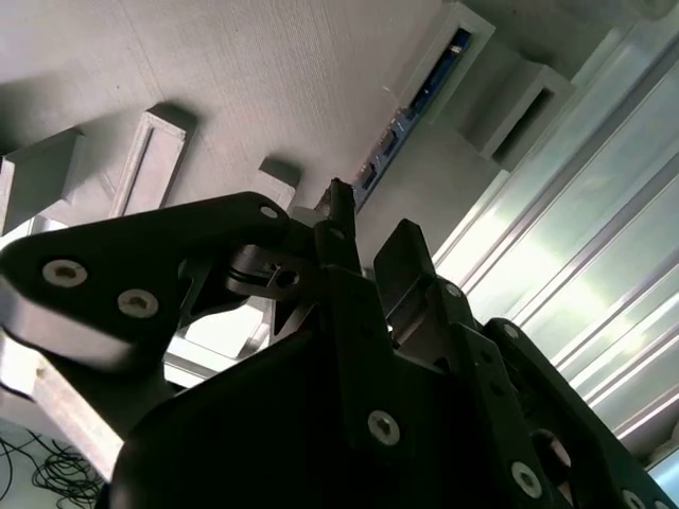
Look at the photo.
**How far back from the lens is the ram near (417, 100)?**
14.4 cm.

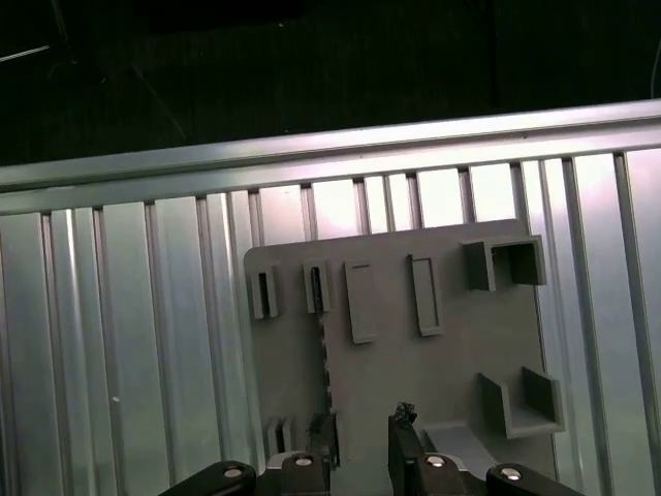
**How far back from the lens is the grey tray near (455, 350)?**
29.6 cm.

